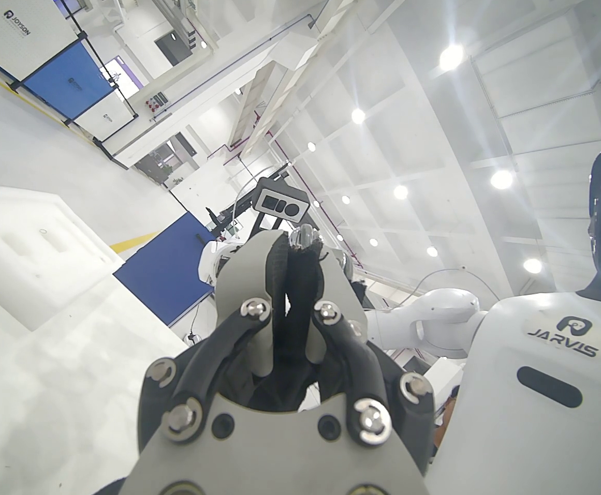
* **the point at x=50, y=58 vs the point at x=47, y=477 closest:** point at x=47, y=477
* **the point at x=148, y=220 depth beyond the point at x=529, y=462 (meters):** 3.48
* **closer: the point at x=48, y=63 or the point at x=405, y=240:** point at x=48, y=63
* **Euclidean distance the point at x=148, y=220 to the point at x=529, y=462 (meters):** 4.45
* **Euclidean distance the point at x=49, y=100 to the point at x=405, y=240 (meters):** 6.34
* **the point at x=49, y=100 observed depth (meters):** 2.97
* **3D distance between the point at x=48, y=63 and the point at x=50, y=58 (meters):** 0.08
